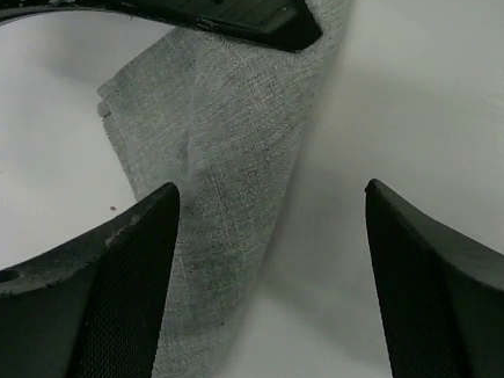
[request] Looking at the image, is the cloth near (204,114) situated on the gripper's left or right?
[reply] left
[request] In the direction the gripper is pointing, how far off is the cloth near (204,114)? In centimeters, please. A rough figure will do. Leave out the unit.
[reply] 4
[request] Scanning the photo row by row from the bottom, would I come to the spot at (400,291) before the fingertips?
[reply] yes
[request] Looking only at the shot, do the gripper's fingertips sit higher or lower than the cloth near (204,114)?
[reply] lower
